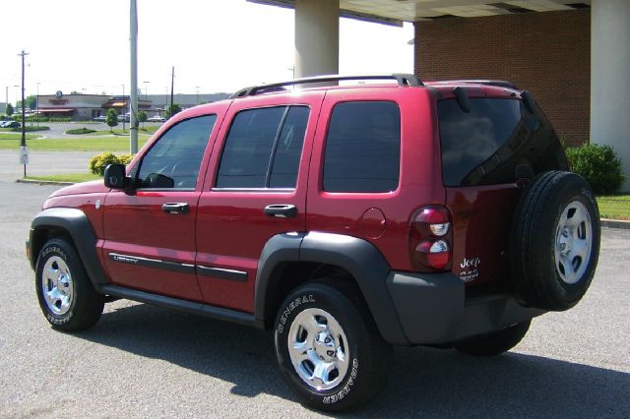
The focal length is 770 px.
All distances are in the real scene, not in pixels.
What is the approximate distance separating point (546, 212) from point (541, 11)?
24.5 meters

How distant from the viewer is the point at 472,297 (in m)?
4.35

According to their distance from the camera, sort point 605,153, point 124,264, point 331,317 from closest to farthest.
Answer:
point 331,317
point 124,264
point 605,153

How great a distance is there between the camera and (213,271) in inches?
204

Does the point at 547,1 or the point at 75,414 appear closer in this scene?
the point at 75,414

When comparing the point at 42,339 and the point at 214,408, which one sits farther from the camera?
the point at 42,339

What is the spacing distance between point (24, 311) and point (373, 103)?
4.39 metres

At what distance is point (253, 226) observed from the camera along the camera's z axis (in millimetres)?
4902

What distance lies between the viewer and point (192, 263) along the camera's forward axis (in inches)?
209

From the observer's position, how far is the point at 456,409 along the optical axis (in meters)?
4.62

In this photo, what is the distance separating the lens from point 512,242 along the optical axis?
4449mm

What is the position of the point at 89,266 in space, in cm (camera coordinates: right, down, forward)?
(-180, 45, 616)

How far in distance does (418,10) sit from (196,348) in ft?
77.4

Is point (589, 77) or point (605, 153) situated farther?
point (589, 77)

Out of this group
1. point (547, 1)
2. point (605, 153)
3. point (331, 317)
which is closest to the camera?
point (331, 317)

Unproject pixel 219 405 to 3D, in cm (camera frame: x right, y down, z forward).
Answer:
(-58, 119, 470)

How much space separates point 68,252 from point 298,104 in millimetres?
2566

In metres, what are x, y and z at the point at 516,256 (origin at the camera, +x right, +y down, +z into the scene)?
(1.15, 0.27, 4.42)

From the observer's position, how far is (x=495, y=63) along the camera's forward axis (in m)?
28.3

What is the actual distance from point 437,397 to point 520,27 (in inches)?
976

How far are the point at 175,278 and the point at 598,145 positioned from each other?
53.7ft

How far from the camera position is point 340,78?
15.9 feet

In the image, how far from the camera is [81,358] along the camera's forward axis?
18.9 feet
